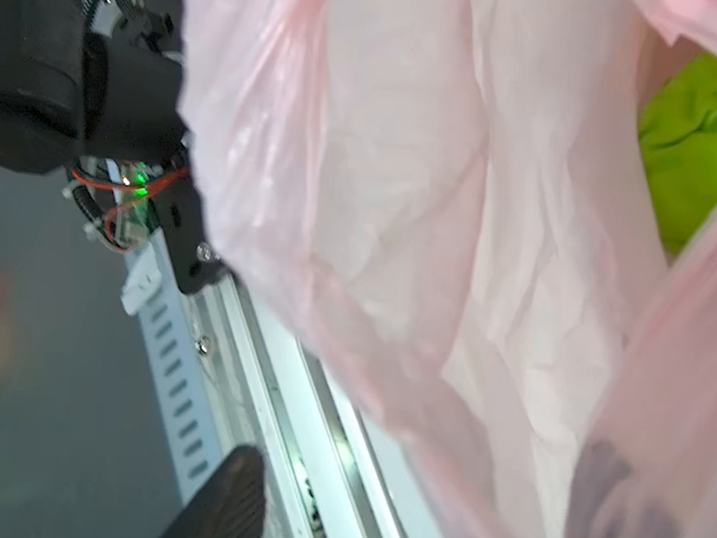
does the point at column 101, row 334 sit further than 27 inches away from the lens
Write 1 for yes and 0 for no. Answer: 0
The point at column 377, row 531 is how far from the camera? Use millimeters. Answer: About 265 millimeters.
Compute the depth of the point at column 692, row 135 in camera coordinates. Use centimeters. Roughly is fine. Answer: About 13 centimeters.
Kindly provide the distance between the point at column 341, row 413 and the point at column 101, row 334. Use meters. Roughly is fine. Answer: About 0.20 meters.
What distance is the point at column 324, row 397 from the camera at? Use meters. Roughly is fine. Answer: About 0.28 meters.
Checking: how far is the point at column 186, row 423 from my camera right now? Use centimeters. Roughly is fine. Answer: About 34 centimeters.
